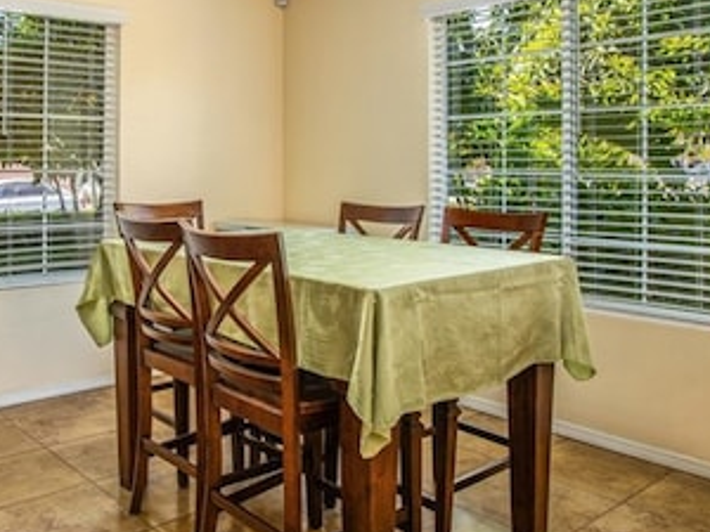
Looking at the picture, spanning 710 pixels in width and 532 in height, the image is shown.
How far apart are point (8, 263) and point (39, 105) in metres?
0.85

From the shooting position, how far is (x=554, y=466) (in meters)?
3.27

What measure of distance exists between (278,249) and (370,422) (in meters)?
0.46

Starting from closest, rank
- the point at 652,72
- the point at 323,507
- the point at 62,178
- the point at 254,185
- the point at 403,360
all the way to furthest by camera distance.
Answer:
the point at 403,360, the point at 323,507, the point at 652,72, the point at 62,178, the point at 254,185

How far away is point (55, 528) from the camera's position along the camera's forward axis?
8.47ft

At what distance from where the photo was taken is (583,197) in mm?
3518

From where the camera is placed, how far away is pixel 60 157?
3948 millimetres

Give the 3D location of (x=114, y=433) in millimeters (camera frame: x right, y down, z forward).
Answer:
(-1111, 768, 3493)

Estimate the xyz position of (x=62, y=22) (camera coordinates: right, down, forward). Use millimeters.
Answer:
(-1568, -1306, 3865)

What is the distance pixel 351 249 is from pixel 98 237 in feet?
6.85

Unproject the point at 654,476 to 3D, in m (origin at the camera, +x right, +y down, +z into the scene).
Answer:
(1.16, 0.82, 3.20)

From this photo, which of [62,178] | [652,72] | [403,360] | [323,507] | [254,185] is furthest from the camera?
[254,185]

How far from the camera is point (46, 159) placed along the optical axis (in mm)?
3894

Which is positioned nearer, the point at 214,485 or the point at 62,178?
the point at 214,485

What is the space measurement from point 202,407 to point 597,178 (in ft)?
6.89

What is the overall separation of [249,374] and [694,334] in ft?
6.45

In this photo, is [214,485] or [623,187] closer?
[214,485]

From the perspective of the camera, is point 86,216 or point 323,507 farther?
point 86,216

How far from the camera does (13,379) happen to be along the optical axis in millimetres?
3843

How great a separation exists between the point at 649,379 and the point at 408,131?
1.72 meters

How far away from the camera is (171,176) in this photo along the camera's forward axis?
4416 millimetres

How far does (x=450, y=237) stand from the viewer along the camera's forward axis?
324 centimetres

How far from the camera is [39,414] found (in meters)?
3.69
